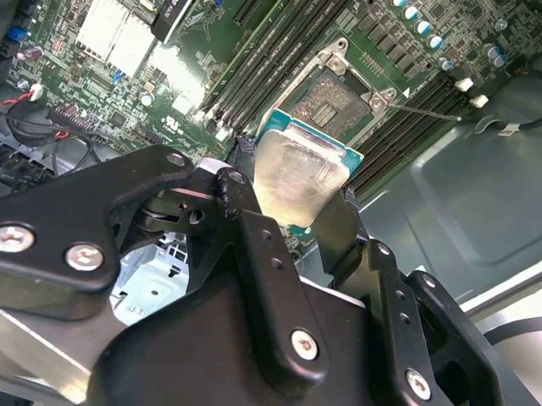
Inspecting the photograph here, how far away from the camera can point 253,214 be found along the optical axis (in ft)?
0.304

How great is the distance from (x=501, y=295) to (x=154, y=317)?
18.9 centimetres

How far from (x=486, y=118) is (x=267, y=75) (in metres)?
0.172

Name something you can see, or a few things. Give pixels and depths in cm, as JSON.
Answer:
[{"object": "cpu", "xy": [296, 173], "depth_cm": 14.4}]

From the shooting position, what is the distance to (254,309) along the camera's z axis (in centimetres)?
6.9

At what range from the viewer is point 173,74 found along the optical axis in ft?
0.854

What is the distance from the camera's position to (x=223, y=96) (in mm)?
267

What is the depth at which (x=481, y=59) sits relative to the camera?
0.816 feet

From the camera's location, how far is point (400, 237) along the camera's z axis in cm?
26.4

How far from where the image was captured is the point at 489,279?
0.601 feet

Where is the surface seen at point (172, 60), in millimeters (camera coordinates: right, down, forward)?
(-74, -107, 254)

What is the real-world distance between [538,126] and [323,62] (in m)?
0.152

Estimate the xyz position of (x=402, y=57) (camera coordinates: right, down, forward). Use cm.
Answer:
(9.9, -10.7, 24.7)

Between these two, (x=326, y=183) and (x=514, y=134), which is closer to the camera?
(x=326, y=183)

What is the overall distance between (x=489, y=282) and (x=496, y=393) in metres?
0.123

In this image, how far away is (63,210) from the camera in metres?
0.067

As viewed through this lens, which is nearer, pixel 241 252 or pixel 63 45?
pixel 241 252

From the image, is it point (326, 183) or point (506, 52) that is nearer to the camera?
point (326, 183)
